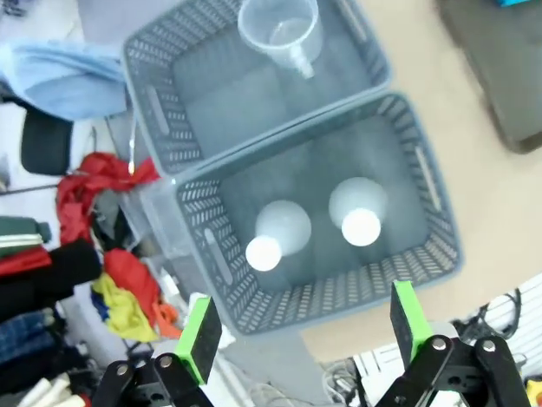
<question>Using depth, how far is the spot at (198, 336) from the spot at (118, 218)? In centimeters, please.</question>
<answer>150.2 centimeters</answer>
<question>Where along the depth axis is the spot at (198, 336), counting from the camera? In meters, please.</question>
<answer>0.115 meters</answer>
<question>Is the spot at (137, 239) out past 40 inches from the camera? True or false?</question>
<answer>true</answer>
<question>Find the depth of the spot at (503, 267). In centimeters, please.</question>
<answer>41.1 centimeters</answer>
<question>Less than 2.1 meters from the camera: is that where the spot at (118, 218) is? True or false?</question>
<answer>true</answer>
